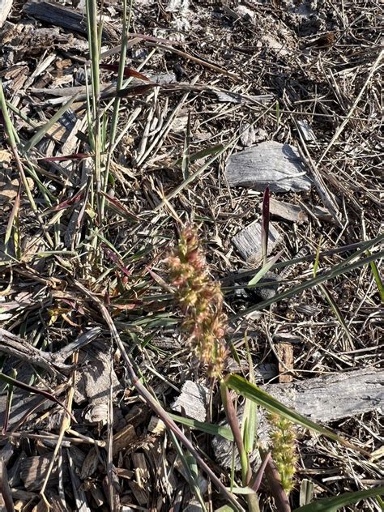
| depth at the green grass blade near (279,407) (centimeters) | 36.2 |
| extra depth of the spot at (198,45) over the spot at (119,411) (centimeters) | 14.1 |
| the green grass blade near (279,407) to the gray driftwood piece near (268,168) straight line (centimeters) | 25.9 |
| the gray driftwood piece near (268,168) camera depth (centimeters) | 58.4 |
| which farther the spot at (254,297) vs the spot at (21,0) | spot at (21,0) |
